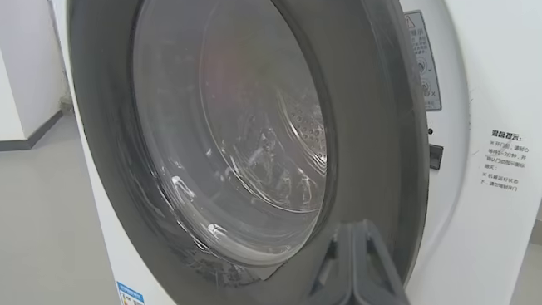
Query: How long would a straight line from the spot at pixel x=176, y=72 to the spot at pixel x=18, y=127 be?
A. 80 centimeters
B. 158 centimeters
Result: B
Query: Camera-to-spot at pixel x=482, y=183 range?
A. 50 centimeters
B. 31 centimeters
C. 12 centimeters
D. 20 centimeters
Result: B
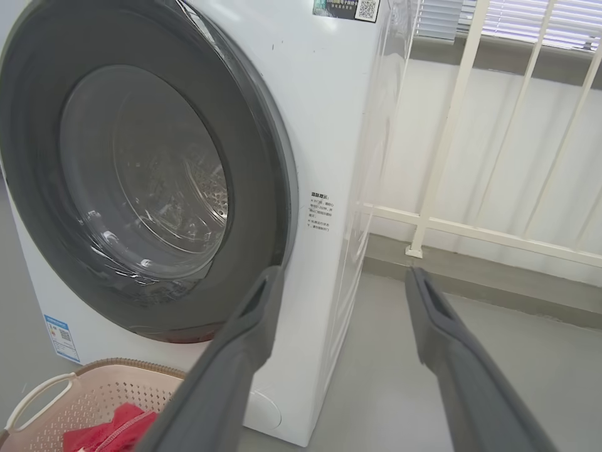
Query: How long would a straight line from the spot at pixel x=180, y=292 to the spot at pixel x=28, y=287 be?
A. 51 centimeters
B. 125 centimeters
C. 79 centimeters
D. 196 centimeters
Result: C
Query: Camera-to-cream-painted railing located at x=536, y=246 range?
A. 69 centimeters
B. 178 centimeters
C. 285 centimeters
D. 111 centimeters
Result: D
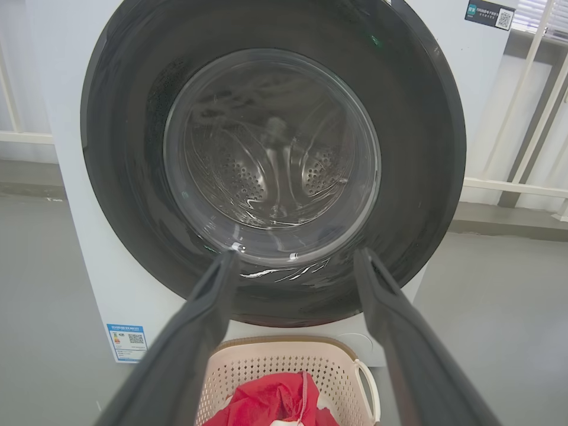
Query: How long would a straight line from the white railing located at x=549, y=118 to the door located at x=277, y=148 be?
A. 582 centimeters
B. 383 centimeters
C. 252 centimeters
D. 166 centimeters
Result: D
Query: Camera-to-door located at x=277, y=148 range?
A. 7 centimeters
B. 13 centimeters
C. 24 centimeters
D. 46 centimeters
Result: D
